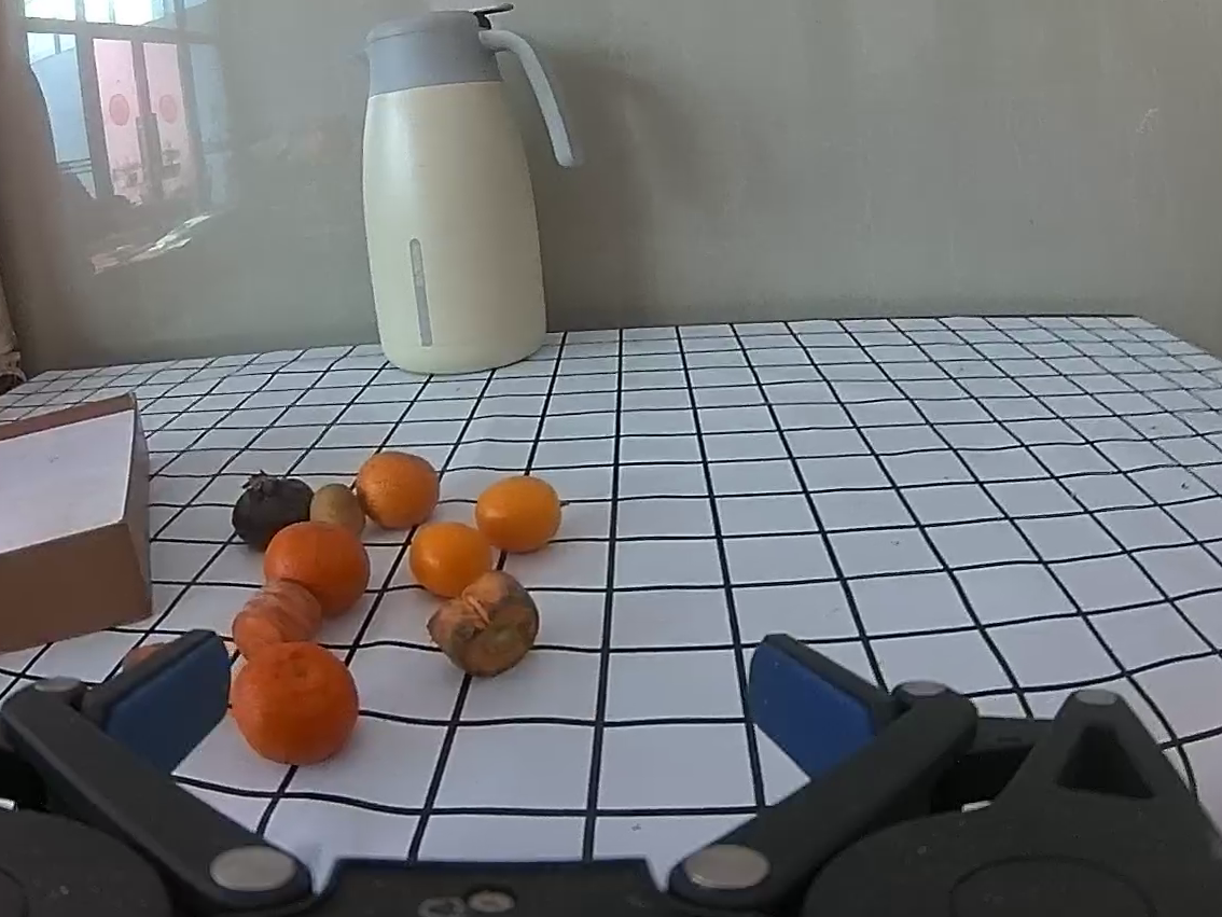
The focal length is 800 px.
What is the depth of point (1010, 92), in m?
0.560
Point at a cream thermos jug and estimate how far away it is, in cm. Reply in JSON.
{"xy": [448, 206], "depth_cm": 55.8}
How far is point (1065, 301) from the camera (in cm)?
61.6
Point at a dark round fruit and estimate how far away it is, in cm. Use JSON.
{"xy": [275, 502], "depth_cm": 37.2}
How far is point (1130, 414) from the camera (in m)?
0.395
